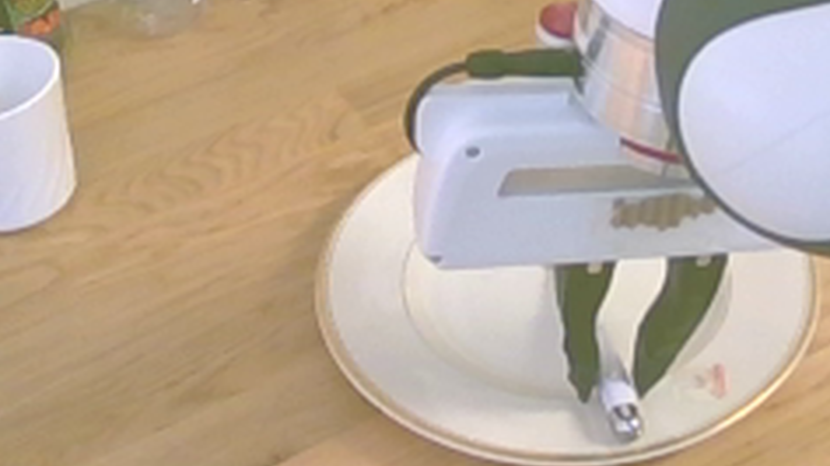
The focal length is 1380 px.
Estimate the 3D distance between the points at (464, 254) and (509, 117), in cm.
6.6
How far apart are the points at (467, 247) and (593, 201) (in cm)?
5.3
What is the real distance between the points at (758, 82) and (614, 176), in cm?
19.4
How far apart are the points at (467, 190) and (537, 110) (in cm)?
4.1
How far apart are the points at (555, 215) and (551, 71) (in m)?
0.062
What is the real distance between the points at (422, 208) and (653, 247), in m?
0.098
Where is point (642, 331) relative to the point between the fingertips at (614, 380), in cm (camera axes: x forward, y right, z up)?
-1.0, 1.2, 2.4
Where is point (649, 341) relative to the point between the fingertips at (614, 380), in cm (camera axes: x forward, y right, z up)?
-2.1, 1.4, 2.1
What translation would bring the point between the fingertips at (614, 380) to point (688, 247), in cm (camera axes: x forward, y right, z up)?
-7.4, 2.5, 6.9
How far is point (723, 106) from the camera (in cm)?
35.4
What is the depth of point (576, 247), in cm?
55.2
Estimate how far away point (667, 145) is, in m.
0.495
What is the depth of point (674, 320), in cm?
60.0
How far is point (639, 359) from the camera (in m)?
0.633
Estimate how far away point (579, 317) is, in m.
0.589
